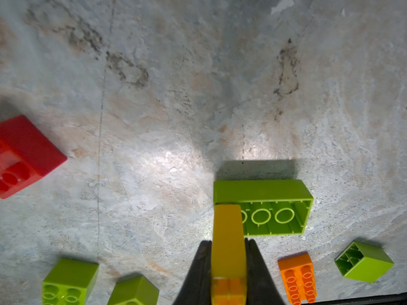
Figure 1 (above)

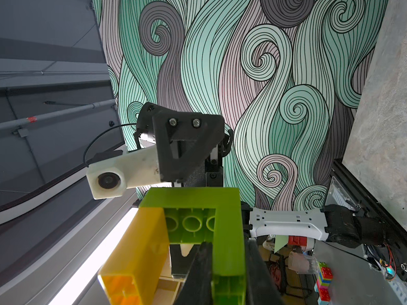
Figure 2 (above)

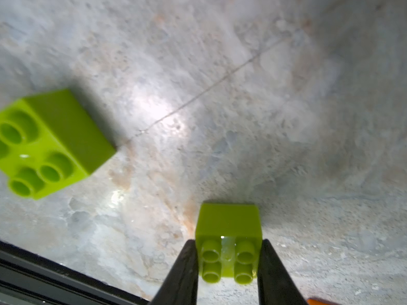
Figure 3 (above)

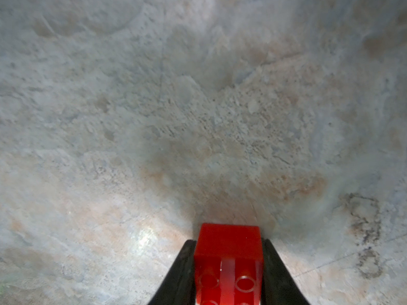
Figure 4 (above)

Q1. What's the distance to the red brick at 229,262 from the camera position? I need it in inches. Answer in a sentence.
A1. The depth at the red brick at 229,262 is 3.0 inches.

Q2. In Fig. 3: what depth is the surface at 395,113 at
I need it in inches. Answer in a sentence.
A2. From the lens, the surface at 395,113 is about 2.5 inches away.

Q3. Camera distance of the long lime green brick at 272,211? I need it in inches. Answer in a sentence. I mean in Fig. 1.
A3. The distance from the camera to the long lime green brick at 272,211 is 4.4 inches.

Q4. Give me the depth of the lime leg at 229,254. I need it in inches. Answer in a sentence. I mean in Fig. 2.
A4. The depth of the lime leg at 229,254 is 3.1 inches.

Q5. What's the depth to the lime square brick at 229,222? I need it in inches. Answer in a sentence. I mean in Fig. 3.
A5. The z-distance from the camera to the lime square brick at 229,222 is 3.4 inches.

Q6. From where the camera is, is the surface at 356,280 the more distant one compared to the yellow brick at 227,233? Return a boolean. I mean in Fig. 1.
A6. True

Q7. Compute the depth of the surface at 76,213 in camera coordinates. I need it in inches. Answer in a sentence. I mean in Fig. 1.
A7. The surface at 76,213 sits 5.8 inches from the camera.

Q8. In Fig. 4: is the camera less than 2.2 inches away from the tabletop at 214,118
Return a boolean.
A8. False

